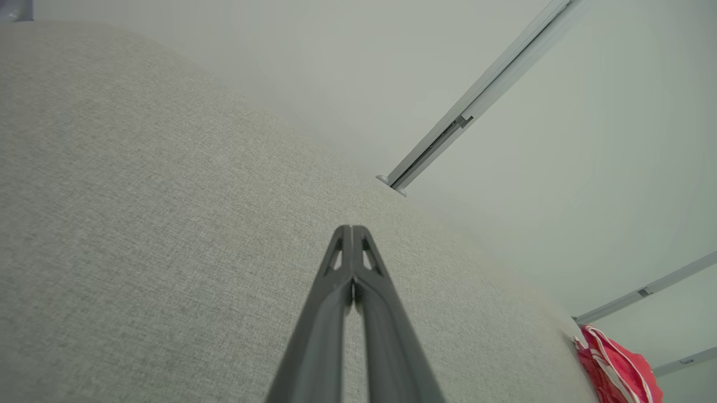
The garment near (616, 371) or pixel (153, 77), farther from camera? The garment near (616, 371).
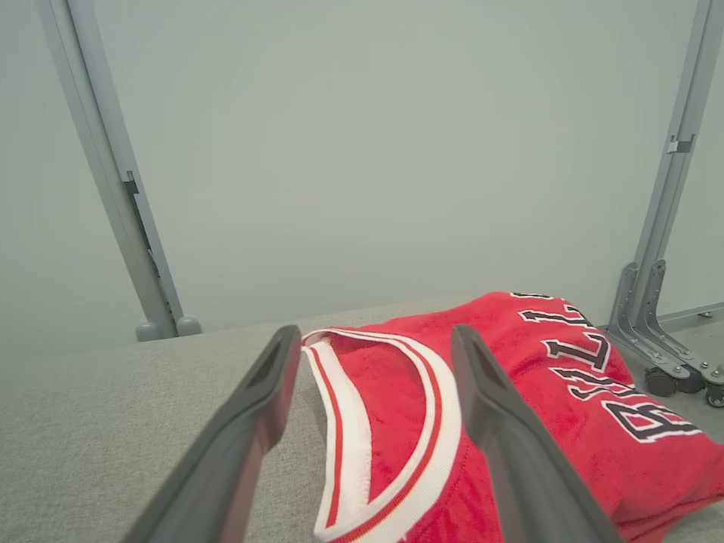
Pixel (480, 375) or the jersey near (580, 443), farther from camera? The jersey near (580, 443).
